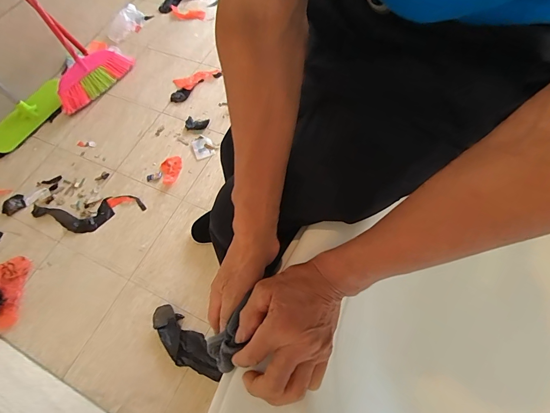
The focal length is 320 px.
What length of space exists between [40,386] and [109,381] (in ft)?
0.477

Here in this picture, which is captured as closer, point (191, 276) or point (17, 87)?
point (191, 276)

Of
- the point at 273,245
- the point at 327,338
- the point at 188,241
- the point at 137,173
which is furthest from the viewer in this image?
the point at 137,173

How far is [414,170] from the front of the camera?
0.344 metres

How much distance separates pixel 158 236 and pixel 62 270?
0.934 feet

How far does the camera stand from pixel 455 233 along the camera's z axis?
22.6 cm

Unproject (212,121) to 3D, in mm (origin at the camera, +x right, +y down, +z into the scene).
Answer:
(-238, -322, 1212)

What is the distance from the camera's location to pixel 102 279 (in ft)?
3.037

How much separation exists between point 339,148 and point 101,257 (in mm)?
871

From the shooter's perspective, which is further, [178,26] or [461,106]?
[178,26]

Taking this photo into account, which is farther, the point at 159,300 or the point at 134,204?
the point at 134,204

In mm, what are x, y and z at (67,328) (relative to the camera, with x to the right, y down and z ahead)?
(-558, 327, 857)

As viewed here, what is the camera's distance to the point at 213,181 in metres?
1.086

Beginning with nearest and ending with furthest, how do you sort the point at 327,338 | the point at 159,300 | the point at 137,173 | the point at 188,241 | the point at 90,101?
1. the point at 327,338
2. the point at 159,300
3. the point at 188,241
4. the point at 137,173
5. the point at 90,101

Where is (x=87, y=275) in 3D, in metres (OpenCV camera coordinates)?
(-0.548, 0.201, 0.933)

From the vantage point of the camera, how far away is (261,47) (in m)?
0.279

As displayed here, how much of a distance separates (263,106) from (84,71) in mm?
1286

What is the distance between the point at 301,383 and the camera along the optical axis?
0.947ft

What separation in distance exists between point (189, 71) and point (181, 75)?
1.48 inches

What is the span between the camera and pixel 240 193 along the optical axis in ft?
1.062

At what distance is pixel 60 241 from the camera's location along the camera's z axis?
98.2cm

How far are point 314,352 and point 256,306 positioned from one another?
68mm

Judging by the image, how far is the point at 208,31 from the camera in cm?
145.6
